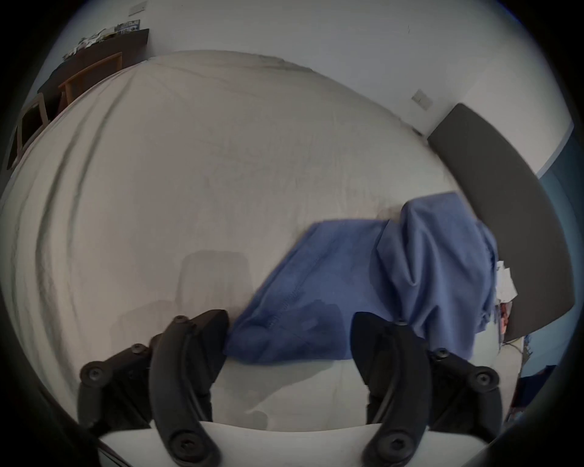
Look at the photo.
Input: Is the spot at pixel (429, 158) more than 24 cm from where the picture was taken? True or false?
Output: true
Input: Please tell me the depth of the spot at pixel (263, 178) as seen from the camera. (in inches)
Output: 6 in
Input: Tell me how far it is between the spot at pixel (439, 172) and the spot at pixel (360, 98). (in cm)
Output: 40 cm
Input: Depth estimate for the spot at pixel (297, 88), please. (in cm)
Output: 29 cm
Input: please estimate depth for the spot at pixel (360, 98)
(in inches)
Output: 19 in
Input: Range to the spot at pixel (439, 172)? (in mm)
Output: 447 mm
